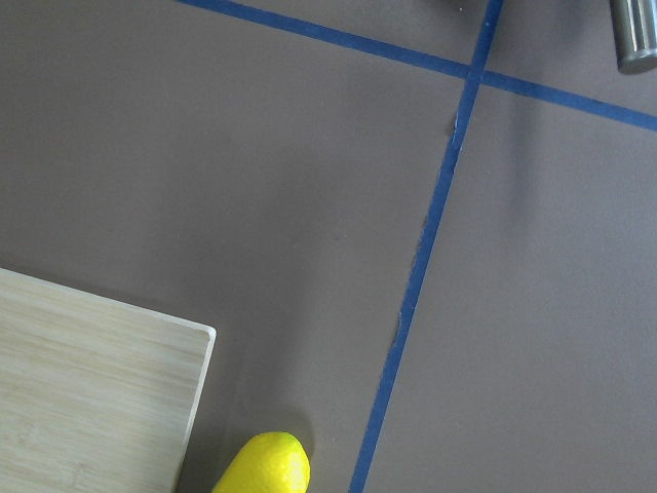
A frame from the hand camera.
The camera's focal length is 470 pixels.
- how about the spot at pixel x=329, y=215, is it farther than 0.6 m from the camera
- no
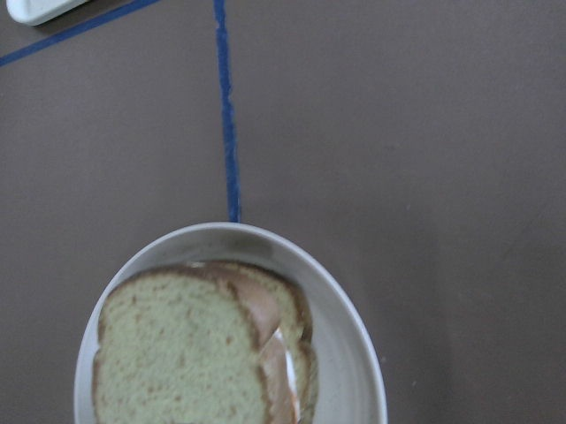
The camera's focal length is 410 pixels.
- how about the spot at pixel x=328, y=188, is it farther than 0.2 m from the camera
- yes
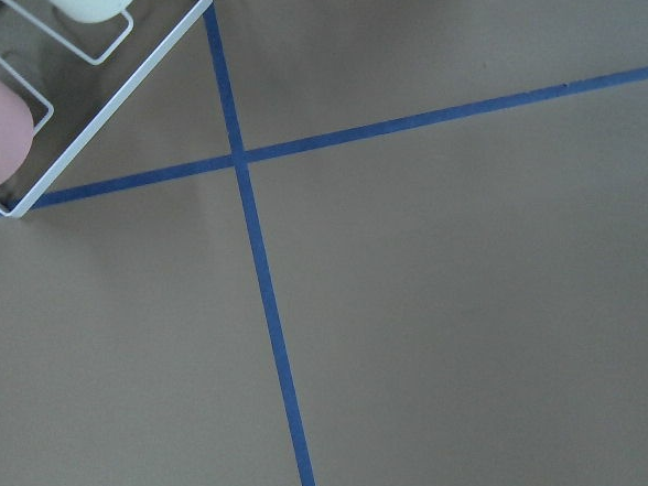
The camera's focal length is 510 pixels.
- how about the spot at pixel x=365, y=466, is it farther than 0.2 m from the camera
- yes
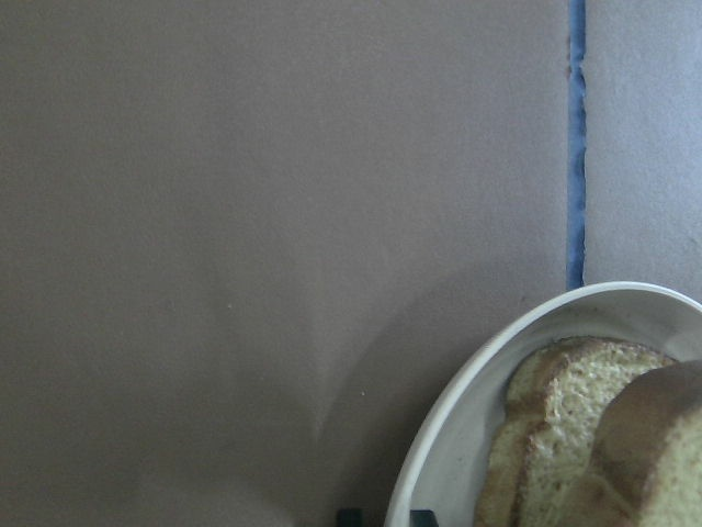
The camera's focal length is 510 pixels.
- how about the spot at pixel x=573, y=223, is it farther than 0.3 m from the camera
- no
